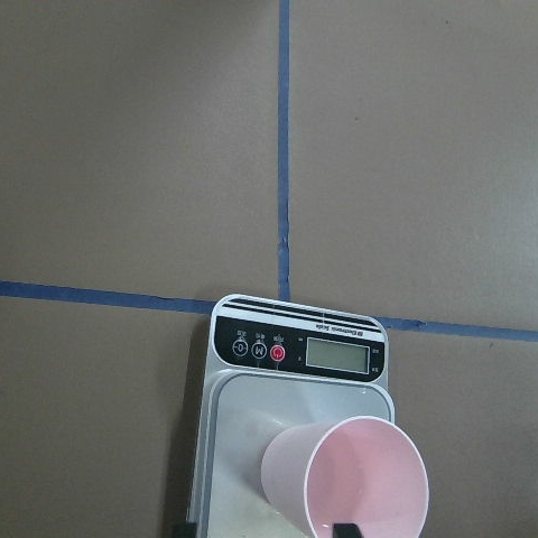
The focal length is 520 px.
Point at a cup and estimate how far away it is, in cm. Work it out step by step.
Position in the image: (355, 470)
Endpoints: (261, 476), (426, 476)
Span in the image = 426 - 261 = 165 px
Real span ≈ 9.9 cm
Distance = focal length · real span / span in the image = 520 · 9.9 / 165 = 31.2 cm
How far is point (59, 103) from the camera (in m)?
0.39
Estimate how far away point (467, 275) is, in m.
0.48
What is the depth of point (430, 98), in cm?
51.2
